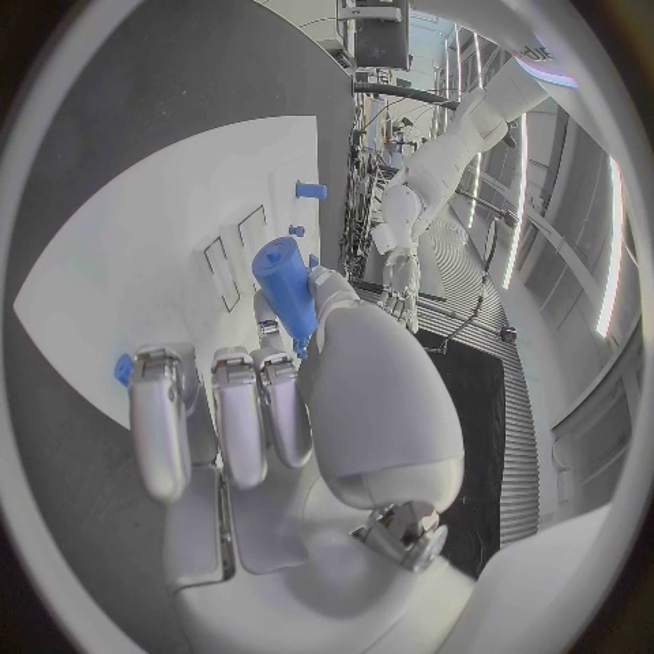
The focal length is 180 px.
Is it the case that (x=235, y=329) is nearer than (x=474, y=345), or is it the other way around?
(x=235, y=329)

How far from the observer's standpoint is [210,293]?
0.467 feet

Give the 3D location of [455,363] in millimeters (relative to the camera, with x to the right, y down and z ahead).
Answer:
(928, 200, 1060)

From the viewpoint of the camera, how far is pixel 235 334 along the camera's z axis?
7.40 inches

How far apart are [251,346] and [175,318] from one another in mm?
115

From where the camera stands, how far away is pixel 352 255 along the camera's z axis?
809mm

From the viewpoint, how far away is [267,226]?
0.653 ft

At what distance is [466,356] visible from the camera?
1078 mm

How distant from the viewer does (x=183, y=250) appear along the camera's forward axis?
10.8 cm

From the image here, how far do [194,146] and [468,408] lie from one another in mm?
1411

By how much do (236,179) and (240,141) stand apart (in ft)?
0.102

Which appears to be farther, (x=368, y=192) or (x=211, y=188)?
(x=368, y=192)

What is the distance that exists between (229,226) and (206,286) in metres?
0.049

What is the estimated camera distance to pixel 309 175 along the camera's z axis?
0.887ft

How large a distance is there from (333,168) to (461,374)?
1248 millimetres

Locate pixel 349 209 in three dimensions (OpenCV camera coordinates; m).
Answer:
(0.107, -0.358, 0.639)

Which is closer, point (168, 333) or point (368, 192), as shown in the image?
point (168, 333)

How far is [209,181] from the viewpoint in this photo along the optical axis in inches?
4.42

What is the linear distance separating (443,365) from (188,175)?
135.7 centimetres

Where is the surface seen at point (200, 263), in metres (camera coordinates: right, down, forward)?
(-0.097, -0.041, 0.127)

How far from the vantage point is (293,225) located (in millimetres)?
258

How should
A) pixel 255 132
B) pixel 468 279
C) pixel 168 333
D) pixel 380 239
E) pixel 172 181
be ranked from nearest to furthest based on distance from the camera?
1. pixel 172 181
2. pixel 168 333
3. pixel 255 132
4. pixel 380 239
5. pixel 468 279

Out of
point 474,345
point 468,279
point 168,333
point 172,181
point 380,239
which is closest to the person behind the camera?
point 172,181
